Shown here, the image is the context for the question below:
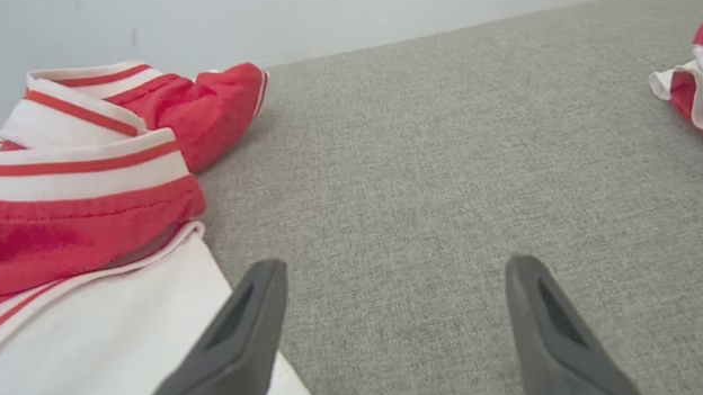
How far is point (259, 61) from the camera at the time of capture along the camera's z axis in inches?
21.85

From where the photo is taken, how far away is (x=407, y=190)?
0.213m

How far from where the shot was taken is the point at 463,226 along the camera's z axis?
0.190m

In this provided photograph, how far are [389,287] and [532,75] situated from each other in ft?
0.531

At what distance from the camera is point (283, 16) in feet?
1.763

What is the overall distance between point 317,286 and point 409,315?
0.034m

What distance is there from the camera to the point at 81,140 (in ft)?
0.632

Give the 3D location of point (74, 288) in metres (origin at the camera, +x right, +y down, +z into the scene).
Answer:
(-0.084, 0.028, 0.177)

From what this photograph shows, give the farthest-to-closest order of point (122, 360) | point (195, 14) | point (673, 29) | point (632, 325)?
point (195, 14), point (673, 29), point (122, 360), point (632, 325)

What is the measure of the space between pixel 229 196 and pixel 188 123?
1.45 inches

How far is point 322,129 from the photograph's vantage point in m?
0.272

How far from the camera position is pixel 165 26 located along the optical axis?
53.9cm

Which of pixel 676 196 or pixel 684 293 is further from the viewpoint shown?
pixel 676 196

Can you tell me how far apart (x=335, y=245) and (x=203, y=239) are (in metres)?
0.052

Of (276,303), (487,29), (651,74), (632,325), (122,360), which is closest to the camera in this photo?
(276,303)

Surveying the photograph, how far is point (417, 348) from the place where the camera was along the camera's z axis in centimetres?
15.2

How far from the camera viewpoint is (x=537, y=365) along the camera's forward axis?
83 millimetres

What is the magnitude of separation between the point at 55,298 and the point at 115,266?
0.021 m

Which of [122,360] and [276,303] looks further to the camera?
[122,360]

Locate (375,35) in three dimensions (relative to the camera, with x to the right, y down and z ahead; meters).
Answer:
(0.025, -0.154, 0.547)

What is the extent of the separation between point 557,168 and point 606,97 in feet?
0.211

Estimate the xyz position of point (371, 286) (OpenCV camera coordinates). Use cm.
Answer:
(0.7, 2.8, 17.5)

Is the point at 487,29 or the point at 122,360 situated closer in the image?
the point at 122,360
